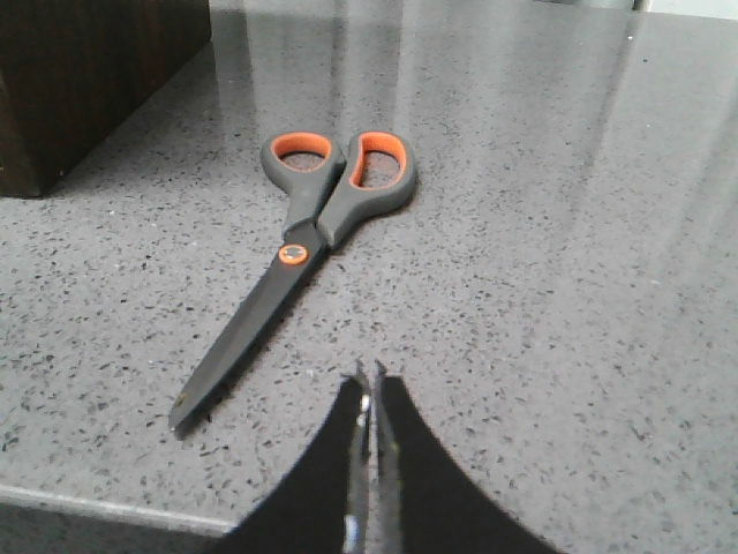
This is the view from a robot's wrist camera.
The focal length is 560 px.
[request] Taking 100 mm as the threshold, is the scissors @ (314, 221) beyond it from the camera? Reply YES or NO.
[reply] YES.
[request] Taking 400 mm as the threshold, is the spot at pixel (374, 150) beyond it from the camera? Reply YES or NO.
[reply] NO.
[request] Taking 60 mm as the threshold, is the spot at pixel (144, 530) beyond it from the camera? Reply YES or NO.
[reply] YES.
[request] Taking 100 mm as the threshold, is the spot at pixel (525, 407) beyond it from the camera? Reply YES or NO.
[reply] YES.
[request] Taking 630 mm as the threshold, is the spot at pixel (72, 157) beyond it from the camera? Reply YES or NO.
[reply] NO.
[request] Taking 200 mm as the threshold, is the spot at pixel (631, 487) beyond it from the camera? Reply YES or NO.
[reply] NO.
